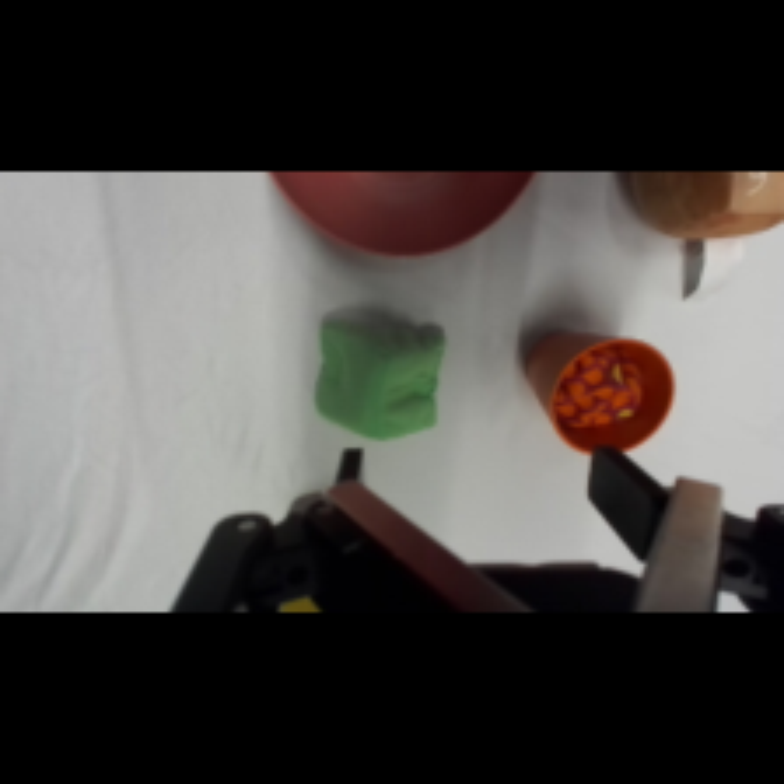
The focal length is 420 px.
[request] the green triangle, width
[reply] approximately 91 millimeters
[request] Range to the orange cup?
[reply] approximately 282 millimeters
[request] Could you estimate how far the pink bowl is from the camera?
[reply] approximately 290 millimeters
